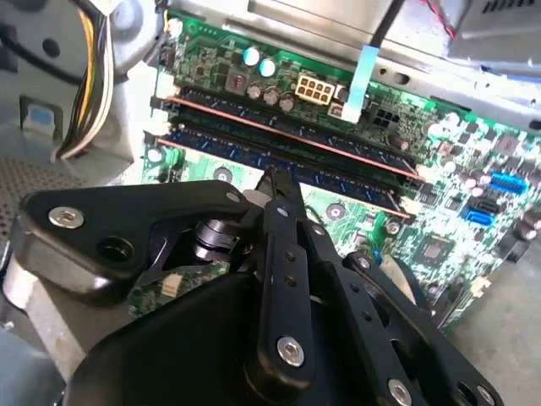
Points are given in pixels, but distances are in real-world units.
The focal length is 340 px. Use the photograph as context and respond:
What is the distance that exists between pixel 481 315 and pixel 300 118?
0.609 ft

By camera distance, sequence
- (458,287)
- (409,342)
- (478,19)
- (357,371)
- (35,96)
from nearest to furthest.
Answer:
1. (357,371)
2. (409,342)
3. (478,19)
4. (35,96)
5. (458,287)

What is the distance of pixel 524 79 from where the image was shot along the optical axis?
141 mm

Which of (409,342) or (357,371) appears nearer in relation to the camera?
(357,371)

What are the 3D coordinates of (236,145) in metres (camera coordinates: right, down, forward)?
(-0.018, -0.031, 0.186)

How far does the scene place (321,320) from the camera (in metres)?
0.084

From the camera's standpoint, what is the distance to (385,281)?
11.3 centimetres

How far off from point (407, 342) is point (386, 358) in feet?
0.093

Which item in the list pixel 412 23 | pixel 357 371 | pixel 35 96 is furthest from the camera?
pixel 35 96

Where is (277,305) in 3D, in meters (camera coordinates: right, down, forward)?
(0.002, 0.022, 0.072)

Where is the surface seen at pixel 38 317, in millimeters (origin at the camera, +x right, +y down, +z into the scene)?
(-45, 23, 65)

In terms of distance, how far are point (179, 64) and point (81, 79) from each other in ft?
0.212

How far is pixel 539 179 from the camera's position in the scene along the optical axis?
0.639 ft

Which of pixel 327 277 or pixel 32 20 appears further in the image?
pixel 32 20

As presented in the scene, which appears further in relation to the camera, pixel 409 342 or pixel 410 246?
pixel 410 246

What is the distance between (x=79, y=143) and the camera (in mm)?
192

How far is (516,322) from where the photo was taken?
20.3cm

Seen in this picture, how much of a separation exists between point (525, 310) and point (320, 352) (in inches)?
7.61

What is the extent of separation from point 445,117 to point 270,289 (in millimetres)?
161

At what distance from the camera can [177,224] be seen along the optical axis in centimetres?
9.2

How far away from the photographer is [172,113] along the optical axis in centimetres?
18.7

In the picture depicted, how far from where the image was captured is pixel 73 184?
0.570 ft
